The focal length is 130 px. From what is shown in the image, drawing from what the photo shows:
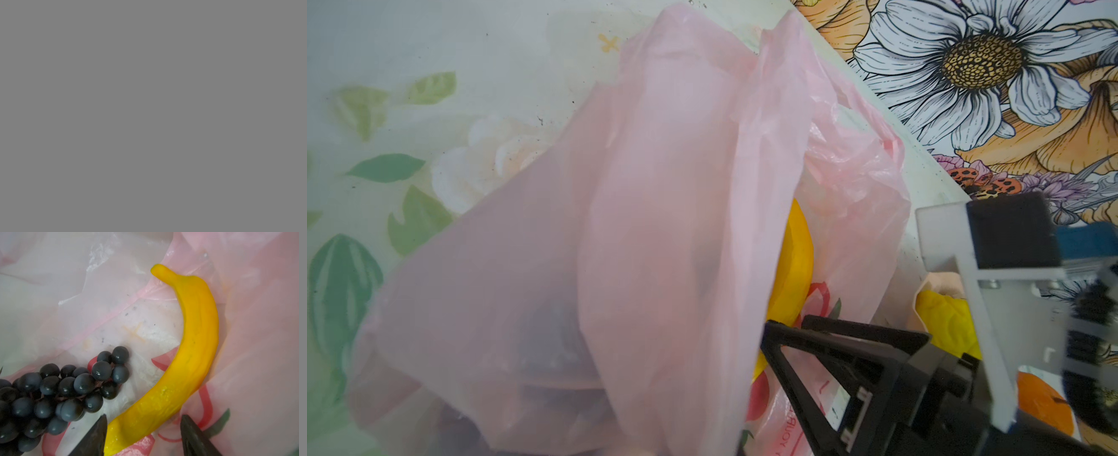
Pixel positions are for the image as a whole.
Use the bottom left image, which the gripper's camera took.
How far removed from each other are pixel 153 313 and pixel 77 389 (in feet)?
0.347

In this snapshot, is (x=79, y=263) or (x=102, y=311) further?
(x=79, y=263)

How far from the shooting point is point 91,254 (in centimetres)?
18.2

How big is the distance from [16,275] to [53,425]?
0.253 metres

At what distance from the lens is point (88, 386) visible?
0.375ft

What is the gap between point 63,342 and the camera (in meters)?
0.166

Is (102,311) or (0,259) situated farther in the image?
(0,259)

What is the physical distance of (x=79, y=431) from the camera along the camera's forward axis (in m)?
0.138

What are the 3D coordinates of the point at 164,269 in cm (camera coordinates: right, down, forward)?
(1.6, -7.4, 13.8)

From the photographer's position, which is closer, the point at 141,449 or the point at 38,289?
the point at 141,449

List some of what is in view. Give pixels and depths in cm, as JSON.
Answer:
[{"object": "yellow banana", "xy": [192, 348], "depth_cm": 10.0}]

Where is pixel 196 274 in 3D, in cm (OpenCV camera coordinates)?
(5.0, -6.9, 14.0)

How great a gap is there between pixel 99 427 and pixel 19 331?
0.717 feet

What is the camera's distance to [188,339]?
0.104 meters

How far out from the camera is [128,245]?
170 millimetres

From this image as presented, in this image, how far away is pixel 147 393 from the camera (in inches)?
3.98

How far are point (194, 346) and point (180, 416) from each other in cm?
5.2

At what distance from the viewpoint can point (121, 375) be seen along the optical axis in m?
0.123
